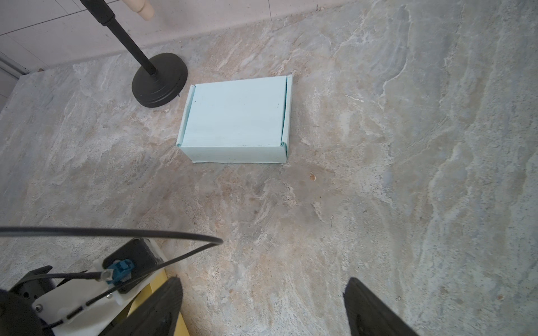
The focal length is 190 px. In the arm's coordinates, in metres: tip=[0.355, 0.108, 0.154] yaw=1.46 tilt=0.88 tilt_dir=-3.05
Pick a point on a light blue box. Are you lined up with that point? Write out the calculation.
Light blue box: at (234, 127)
Where the gripper would land, going straight down: (286, 274)
Gap right in the image ≈ -0.053 m
Gap up in the image ≈ 0.170 m
Image right, in the arm's axes = (cos(yaw), sin(yaw)) = (cos(1.46), sin(1.46)) = (0.111, 0.994)
Image up, in the arm's axes = (-sin(yaw), cos(yaw)) = (-0.994, 0.111)
Move = gap right * image right + gap up * image up = -0.053 * (0.111, 0.994) + 0.170 * (-0.994, 0.111) = (-0.175, -0.034) m
New position = tip + move = (0.355, 0.108) + (-0.175, -0.034) = (0.180, 0.074) m
Length of the move = sqrt((-0.175)^2 + (-0.034)^2) = 0.178 m
Lined up (within 0.02 m)? 0.178 >= 0.02, so no
